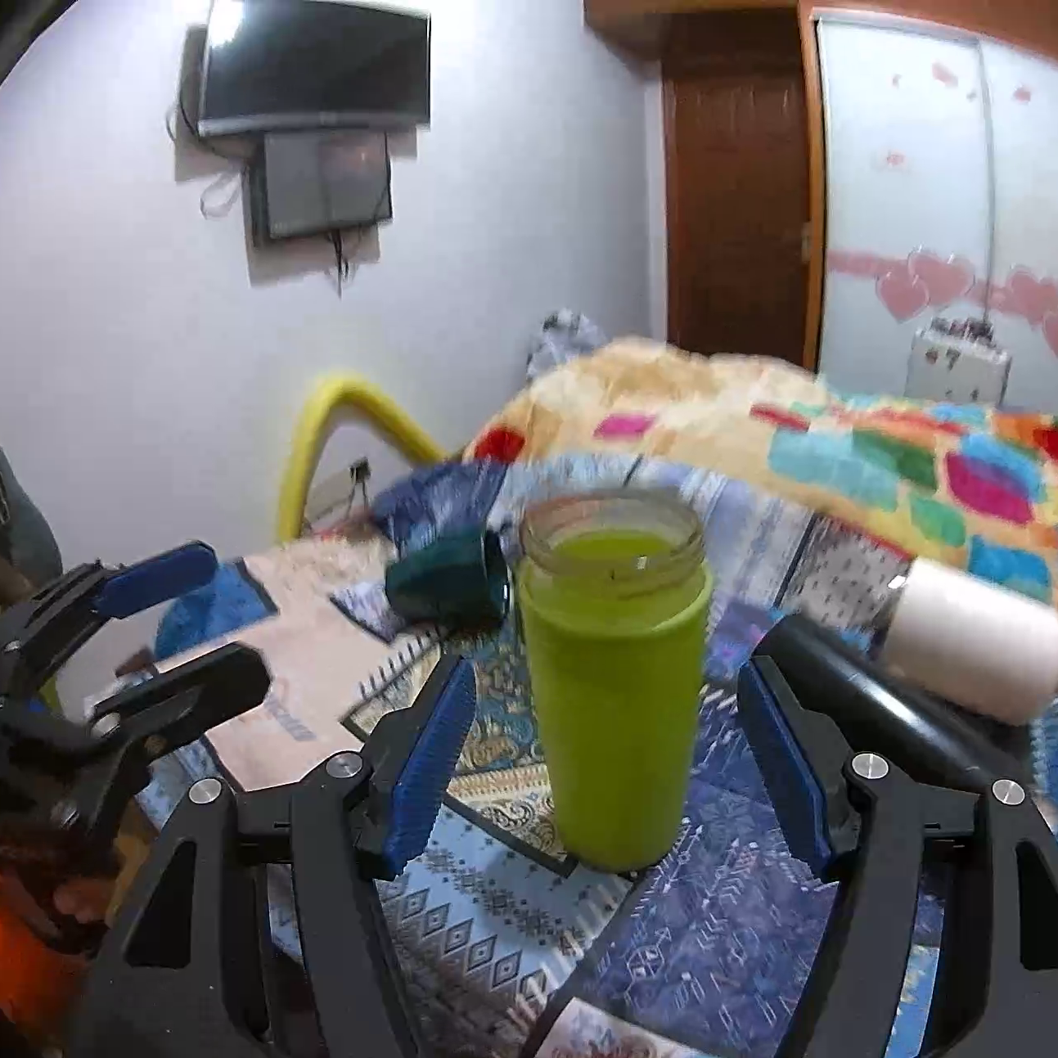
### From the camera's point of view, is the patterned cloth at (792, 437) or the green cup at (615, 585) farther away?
the patterned cloth

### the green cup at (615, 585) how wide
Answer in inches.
2.2 in

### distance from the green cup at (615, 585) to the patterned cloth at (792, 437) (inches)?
23.4 in

